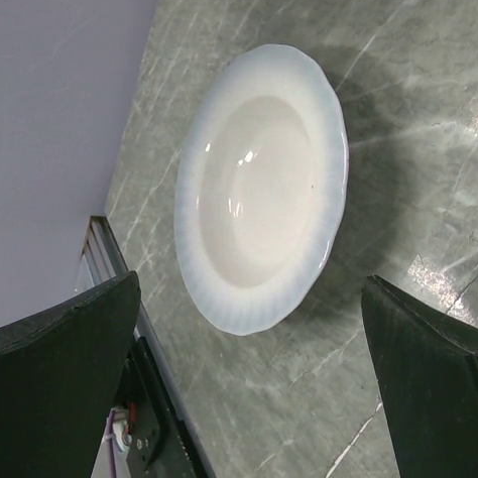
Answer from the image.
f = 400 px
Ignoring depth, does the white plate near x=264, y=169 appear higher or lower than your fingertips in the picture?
The white plate near x=264, y=169 is higher in the picture.
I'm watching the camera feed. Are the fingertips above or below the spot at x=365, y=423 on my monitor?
In the photo, the fingertips are above the spot at x=365, y=423.
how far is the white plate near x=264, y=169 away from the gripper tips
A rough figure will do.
Distance is 147 millimeters.
